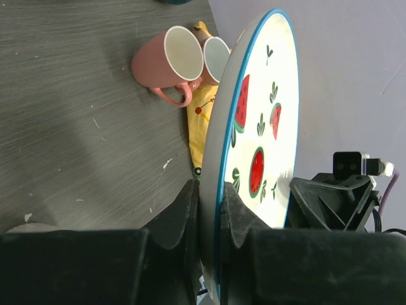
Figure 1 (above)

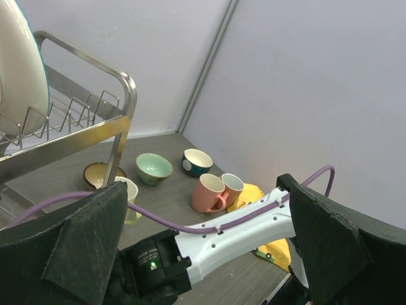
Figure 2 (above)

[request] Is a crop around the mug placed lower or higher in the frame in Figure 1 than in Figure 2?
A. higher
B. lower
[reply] A
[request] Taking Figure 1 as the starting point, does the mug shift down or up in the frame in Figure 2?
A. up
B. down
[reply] B
